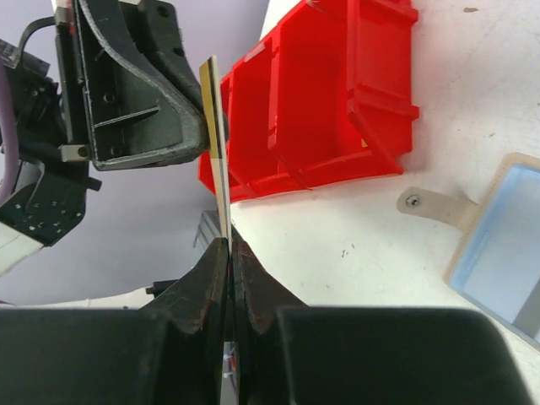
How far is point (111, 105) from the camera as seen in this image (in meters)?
0.20

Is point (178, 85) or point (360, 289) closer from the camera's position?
point (178, 85)

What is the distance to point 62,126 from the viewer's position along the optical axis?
0.27 m

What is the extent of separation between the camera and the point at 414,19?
13.21 inches

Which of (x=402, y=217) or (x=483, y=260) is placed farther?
(x=402, y=217)

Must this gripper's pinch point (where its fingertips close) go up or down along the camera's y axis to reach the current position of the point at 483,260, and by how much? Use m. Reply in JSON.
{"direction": "down", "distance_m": 0.022}

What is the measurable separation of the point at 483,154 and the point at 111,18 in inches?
10.32

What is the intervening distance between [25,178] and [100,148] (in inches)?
5.35

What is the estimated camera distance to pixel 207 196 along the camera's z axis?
75.9 centimetres

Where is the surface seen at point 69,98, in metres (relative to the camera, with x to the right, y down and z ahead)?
(-0.117, -0.061, 0.203)

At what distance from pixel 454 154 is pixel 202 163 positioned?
0.38m

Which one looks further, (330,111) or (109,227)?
(109,227)

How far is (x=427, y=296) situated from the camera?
0.30 meters

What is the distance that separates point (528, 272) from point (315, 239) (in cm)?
22.5

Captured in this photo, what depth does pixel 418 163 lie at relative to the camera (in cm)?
32.5

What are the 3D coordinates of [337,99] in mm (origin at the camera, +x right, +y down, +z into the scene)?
(76, -116, 421)

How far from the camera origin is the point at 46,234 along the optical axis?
305mm

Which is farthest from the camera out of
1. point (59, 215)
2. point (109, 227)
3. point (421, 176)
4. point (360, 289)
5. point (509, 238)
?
point (109, 227)

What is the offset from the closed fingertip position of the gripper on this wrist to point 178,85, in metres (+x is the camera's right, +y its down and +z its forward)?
(-0.030, -0.078, 0.036)

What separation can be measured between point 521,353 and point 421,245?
0.10 metres

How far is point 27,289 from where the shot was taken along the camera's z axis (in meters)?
0.67

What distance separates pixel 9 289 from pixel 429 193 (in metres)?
0.75

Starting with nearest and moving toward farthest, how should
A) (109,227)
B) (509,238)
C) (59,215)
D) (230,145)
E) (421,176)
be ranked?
1. (509,238)
2. (59,215)
3. (421,176)
4. (230,145)
5. (109,227)

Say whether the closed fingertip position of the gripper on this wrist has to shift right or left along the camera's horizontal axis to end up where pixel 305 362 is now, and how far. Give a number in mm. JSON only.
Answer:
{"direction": "right", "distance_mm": 20}

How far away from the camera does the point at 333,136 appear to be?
0.42m

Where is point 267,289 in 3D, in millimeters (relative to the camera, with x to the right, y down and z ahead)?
(-1, 21, 90)

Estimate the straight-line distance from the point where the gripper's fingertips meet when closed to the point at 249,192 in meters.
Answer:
0.37
